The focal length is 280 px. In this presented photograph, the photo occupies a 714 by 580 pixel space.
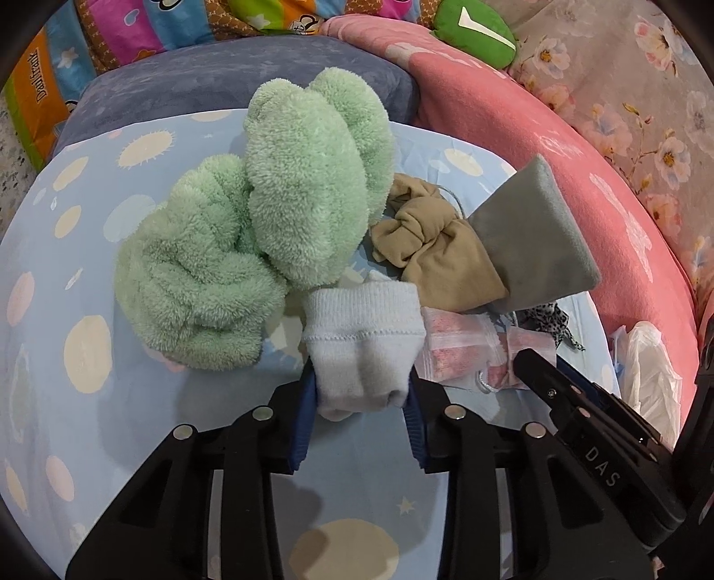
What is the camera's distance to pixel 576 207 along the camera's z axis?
0.994ft

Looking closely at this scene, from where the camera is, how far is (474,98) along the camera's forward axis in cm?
37.5

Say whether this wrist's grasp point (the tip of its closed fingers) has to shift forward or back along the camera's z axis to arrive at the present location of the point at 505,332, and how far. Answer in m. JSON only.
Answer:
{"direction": "forward", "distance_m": 0.019}

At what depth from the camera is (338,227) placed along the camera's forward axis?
0.090 metres

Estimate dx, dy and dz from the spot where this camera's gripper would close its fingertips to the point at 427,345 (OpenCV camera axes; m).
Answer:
(0.035, -0.007, 0.001)

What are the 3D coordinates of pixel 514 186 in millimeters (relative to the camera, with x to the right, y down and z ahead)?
(85, -56, 124)

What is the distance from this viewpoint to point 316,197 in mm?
80

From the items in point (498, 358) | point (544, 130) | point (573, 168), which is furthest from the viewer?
point (544, 130)

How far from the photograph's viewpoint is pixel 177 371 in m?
0.108

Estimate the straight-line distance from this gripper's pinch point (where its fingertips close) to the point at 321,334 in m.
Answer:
0.035

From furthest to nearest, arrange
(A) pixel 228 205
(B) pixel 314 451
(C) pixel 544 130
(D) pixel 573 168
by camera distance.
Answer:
(C) pixel 544 130, (D) pixel 573 168, (B) pixel 314 451, (A) pixel 228 205

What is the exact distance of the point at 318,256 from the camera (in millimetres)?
91

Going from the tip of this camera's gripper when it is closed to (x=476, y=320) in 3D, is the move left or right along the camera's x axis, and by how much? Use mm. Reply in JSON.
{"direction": "right", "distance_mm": 68}

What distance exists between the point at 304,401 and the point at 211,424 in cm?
5.6

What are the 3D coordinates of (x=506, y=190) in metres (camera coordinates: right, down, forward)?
(0.084, -0.056, 0.132)

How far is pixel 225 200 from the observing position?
0.086 m

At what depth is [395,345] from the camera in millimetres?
99

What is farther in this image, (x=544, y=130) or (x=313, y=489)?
(x=544, y=130)

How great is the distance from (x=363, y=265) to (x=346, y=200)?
0.245 ft

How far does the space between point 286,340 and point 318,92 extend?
111 mm

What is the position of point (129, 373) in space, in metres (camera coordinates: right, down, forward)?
(-0.117, 0.043, 0.099)

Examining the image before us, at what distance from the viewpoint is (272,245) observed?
87 millimetres

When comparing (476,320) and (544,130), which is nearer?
(476,320)

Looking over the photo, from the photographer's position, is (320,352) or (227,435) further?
(320,352)

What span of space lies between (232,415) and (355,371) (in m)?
0.063

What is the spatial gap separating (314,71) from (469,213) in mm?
391

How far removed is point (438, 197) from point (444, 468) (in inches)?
6.00
